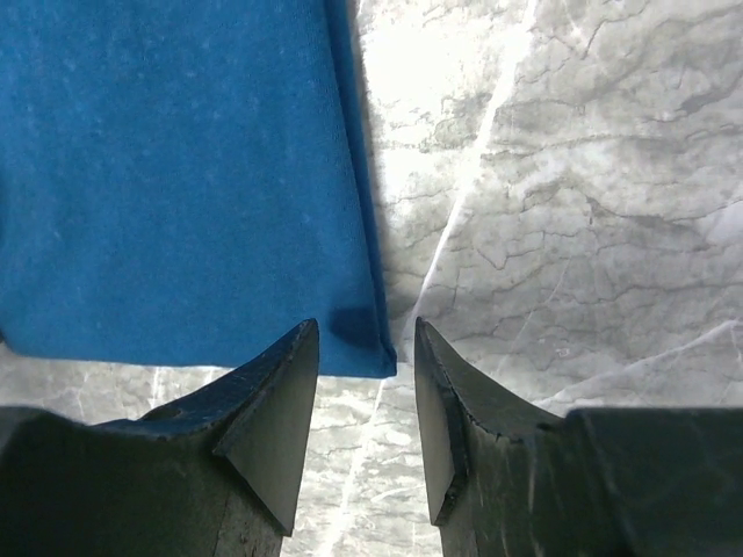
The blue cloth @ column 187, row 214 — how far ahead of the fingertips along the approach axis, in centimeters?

approx. 4.5 centimeters

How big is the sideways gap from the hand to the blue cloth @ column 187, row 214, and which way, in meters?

0.067 meters to the left

